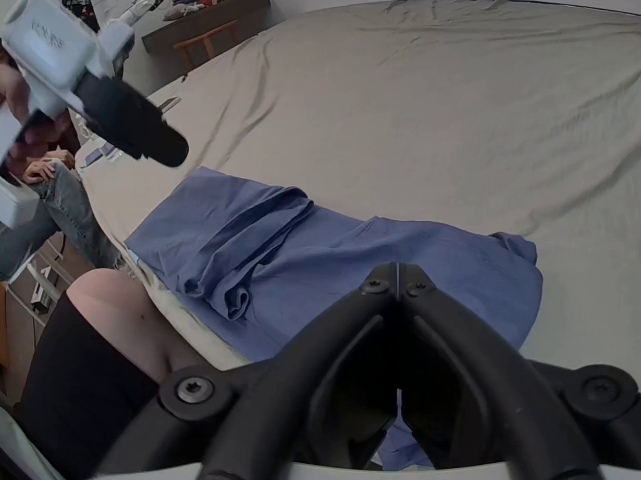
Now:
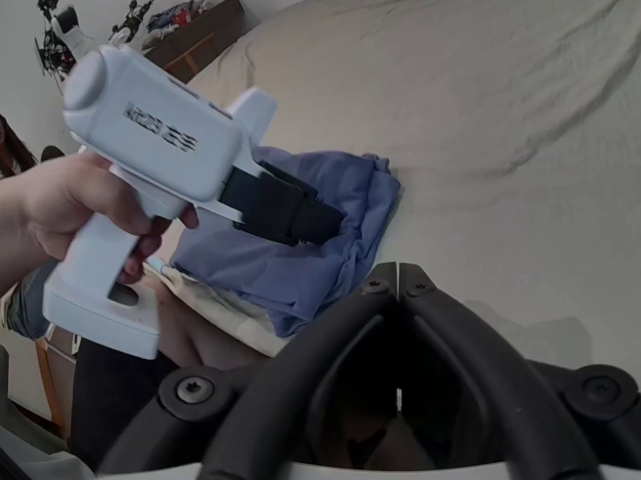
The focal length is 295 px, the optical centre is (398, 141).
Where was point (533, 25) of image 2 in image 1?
[555, 86]
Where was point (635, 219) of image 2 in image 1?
[619, 314]
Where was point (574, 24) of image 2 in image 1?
[596, 92]
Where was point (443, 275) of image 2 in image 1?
hidden
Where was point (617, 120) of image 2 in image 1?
[622, 207]
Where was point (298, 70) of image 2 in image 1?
[311, 83]
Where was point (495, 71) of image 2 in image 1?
[510, 130]
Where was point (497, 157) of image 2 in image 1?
[497, 226]
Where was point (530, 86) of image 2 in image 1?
[542, 154]
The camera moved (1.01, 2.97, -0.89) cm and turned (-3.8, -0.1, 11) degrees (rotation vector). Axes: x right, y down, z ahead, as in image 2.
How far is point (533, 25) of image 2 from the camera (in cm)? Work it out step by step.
Same point in image 1: (555, 86)
Lens distortion: too large to triangulate
Estimated depth ≈ 48.2 cm
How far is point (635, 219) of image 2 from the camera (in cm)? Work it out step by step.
Same point in image 1: (619, 314)
Lens distortion: too large to triangulate
Estimated depth ≈ 18.6 cm
